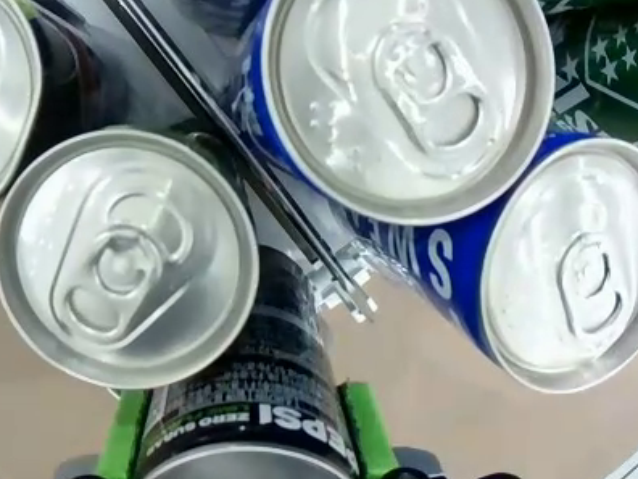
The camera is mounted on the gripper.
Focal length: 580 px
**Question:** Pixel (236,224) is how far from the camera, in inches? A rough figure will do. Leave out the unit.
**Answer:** 4

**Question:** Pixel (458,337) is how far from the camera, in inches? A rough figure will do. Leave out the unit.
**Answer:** 11

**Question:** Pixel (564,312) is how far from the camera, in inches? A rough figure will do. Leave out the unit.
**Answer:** 4

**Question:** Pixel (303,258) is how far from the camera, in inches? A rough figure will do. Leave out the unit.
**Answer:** 9

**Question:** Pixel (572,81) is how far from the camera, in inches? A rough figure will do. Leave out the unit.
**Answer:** 6

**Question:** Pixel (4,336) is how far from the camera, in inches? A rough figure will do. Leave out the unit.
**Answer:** 9

